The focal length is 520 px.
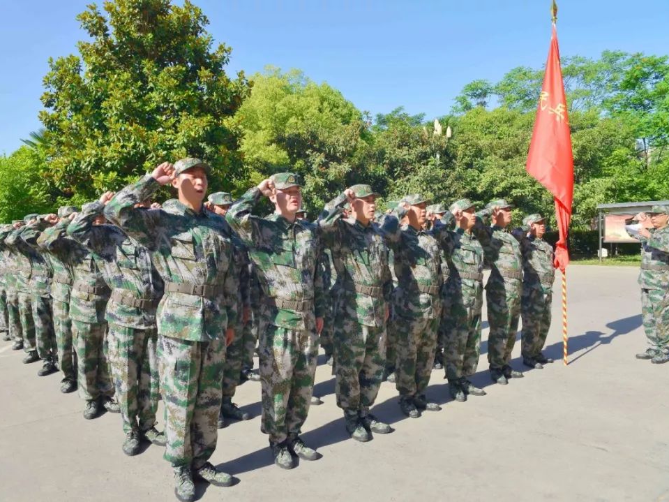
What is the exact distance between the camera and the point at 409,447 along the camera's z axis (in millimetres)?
4122

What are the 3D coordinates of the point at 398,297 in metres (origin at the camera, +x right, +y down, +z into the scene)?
(0.62, 0.44, 4.98)

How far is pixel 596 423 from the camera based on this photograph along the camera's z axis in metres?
4.62

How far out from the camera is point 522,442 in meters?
4.21

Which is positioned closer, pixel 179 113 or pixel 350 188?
pixel 350 188

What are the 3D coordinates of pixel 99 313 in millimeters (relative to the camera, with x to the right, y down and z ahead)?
(-2206, 589, 4817)

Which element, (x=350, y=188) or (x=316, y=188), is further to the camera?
(x=316, y=188)

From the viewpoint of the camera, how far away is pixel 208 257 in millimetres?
3381

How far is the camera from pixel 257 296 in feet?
15.1

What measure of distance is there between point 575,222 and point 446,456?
23631mm

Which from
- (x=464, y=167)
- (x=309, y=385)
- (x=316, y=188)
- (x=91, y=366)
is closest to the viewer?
(x=309, y=385)

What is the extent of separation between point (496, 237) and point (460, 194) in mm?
15079

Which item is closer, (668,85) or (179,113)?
(179,113)

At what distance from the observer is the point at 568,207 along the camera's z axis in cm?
688

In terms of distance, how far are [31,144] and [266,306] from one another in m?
13.1

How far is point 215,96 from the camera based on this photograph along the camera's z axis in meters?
11.7

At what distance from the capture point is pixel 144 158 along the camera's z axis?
11068 millimetres

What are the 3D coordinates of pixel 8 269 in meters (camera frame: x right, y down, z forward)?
(-4.90, 0.28, 7.70)

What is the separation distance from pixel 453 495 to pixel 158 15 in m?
11.6

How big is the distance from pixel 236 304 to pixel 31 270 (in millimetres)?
3895

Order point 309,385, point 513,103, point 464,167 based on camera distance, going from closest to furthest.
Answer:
point 309,385 < point 464,167 < point 513,103

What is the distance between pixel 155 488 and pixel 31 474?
101 cm

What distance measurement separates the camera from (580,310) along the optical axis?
35.8ft
